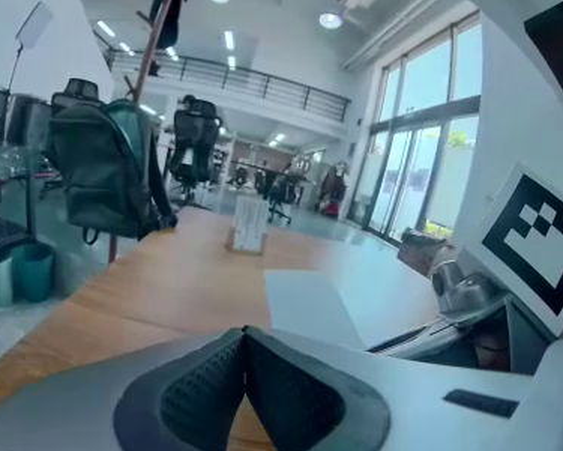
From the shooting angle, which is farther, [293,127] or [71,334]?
[293,127]

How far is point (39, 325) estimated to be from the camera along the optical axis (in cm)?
15.4

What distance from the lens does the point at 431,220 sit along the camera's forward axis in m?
3.435

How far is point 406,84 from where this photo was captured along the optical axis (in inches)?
169.10

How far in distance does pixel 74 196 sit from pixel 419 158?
474.6 centimetres

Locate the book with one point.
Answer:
(311, 305)

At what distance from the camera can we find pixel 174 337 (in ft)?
0.784

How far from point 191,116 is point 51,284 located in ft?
5.880

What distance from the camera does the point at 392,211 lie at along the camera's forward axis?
4285 millimetres

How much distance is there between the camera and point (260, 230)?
0.615 metres

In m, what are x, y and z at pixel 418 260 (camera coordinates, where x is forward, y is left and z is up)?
(3.056, -1.924, -0.496)

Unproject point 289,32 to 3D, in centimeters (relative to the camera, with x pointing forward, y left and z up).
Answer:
(457.2, -36.5, 467.9)

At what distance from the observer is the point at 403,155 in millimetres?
4263

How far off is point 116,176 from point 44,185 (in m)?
2.453

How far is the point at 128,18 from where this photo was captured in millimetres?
3320

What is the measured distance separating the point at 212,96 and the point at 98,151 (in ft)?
18.314

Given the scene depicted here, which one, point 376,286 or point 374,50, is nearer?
point 376,286

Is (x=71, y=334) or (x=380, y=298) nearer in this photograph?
(x=71, y=334)
